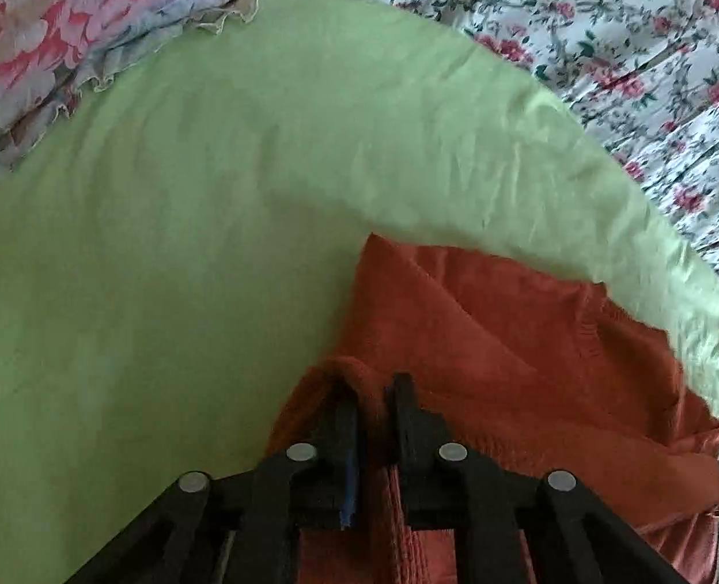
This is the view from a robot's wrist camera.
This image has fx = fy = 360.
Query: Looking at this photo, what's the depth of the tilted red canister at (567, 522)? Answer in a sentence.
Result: I can't tell, because I don't see any tilted red canister.
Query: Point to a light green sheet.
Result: (151, 250)
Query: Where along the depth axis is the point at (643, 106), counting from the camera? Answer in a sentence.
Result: The point at (643, 106) sits 0.210 metres from the camera.
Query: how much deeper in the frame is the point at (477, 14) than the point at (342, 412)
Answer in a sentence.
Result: Depth-wise, the point at (477, 14) exceeds the point at (342, 412) by 0.116 metres.
